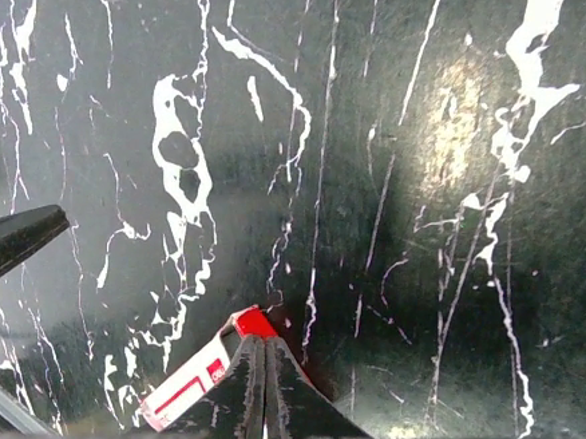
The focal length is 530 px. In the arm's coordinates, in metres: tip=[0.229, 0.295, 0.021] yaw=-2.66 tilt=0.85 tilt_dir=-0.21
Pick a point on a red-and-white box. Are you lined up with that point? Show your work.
Red-and-white box: pixel (204, 371)
Going straight down, the gripper lands at: (288, 340)
Error right in the image ≈ -0.024 m
Error up in the image ≈ -0.015 m
Image right, in the arm's axes = (cos(yaw), sin(yaw)) = (cos(-2.66), sin(-2.66)) = (-0.886, -0.463)
Image up, in the arm's axes = (-sin(yaw), cos(yaw)) = (0.463, -0.886)
Move = error right · image right + error up · image up = -0.024 · (-0.886, -0.463) + (-0.015) · (0.463, -0.886) = (0.014, 0.024) m
New position = tip + move = (0.229, 0.295) + (0.014, 0.024) = (0.243, 0.319) m
Distance to move = √(0.014² + 0.024²) = 0.028 m
Lined up (within 0.02 m)? 0.028 ≥ 0.02, so no
